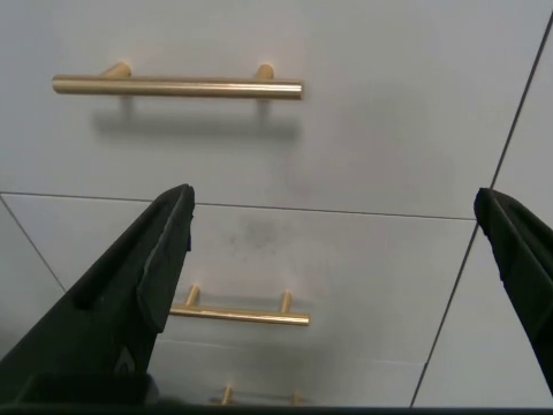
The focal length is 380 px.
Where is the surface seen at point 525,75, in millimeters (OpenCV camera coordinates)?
(163, -86, 230)

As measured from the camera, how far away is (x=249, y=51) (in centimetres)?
24.4

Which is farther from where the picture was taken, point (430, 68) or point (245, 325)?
point (245, 325)

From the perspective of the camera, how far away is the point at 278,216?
13.55 inches

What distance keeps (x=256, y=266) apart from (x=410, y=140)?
20.9 centimetres

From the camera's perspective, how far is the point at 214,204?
34.6 cm

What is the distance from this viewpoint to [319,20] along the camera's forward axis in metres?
0.224

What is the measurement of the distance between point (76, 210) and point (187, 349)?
28.1cm

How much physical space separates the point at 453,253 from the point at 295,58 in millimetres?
237

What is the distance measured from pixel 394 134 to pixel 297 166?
0.080 m

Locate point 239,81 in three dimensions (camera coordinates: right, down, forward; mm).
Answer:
(-22, -76, 230)

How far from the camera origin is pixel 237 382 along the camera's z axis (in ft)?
2.028

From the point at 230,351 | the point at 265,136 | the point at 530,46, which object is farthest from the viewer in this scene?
the point at 230,351

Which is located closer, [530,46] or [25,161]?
[530,46]

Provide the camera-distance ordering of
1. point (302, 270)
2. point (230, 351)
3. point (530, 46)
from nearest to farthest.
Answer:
1. point (530, 46)
2. point (302, 270)
3. point (230, 351)

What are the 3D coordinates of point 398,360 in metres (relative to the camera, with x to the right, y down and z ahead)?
(0.168, 0.211, 0.504)

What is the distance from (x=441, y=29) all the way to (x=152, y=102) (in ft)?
0.659

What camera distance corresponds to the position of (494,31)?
0.215 m

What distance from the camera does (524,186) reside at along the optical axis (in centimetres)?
28.8

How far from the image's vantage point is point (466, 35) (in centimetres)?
21.9

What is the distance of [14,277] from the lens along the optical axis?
1.558 ft

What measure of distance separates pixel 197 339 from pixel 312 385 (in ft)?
0.663

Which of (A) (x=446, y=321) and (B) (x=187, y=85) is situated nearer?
(B) (x=187, y=85)
